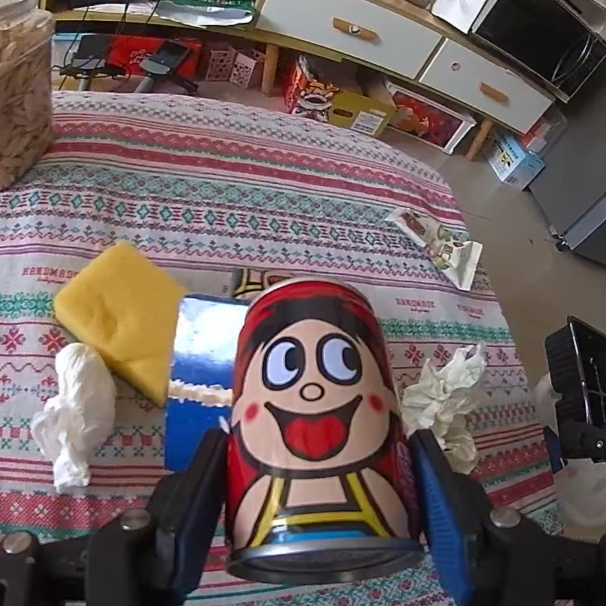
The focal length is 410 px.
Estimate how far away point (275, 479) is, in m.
0.085
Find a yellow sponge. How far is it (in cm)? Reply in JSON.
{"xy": [120, 305], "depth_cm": 20.9}
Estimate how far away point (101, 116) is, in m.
0.304
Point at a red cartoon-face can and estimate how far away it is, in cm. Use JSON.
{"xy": [322, 505], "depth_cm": 8.0}
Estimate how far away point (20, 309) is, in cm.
20.4
